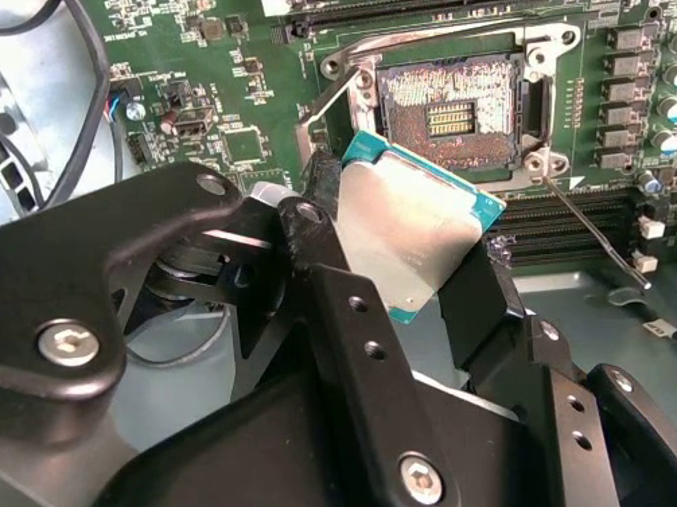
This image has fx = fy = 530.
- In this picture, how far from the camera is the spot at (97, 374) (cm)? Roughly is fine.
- 6 centimeters.
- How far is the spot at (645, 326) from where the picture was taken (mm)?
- 237 millimeters.
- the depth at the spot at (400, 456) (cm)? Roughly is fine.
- 6 centimeters.
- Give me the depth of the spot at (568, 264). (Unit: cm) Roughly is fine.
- 27 centimeters.
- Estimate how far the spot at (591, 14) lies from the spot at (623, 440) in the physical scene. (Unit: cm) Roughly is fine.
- 17 centimeters.
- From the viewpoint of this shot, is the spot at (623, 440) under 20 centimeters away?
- Yes.
